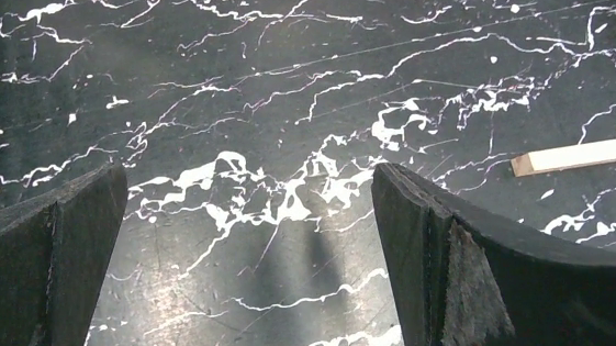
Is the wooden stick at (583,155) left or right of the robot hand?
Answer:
right
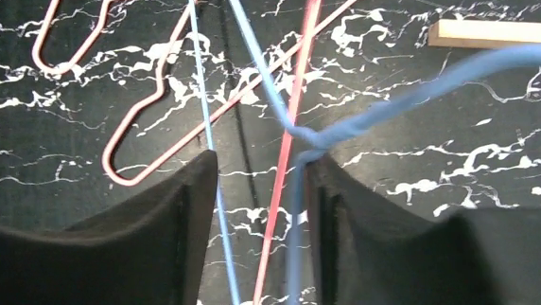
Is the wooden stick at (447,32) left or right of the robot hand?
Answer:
right
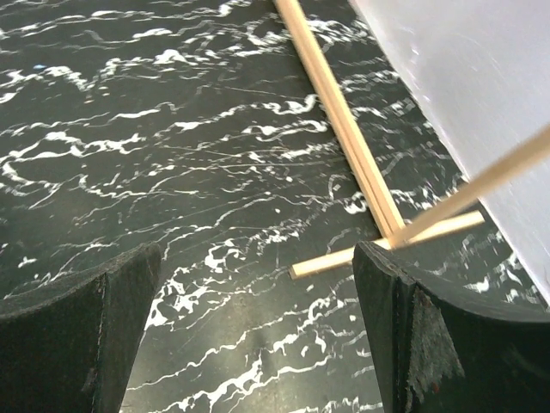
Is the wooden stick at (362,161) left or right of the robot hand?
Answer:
right
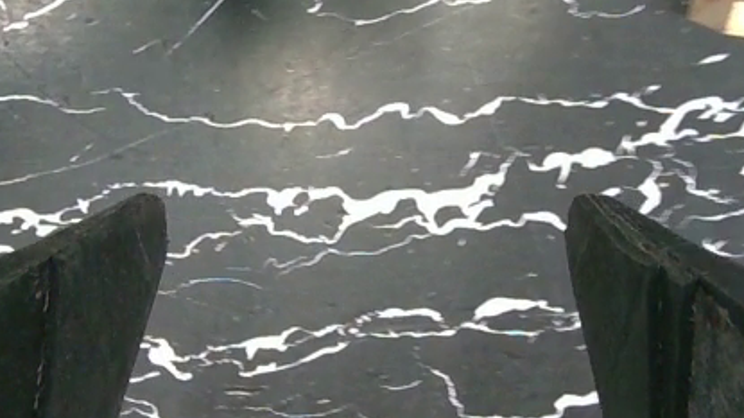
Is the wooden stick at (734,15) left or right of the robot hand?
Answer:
right
